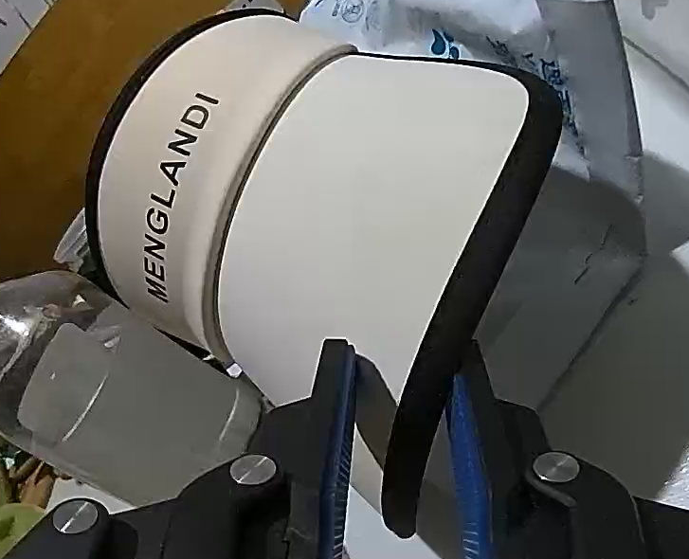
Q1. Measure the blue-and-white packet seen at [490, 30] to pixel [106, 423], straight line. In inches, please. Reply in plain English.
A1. Approximately 8.0 inches.

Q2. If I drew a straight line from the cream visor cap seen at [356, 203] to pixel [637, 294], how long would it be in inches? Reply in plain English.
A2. Looks like 4.5 inches.

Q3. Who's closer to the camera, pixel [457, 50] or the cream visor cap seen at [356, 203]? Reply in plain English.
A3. The cream visor cap seen at [356, 203] is in front.

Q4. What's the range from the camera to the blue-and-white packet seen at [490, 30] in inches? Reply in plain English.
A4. 7.9 inches from the camera.

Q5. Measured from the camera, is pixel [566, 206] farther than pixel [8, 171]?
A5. No

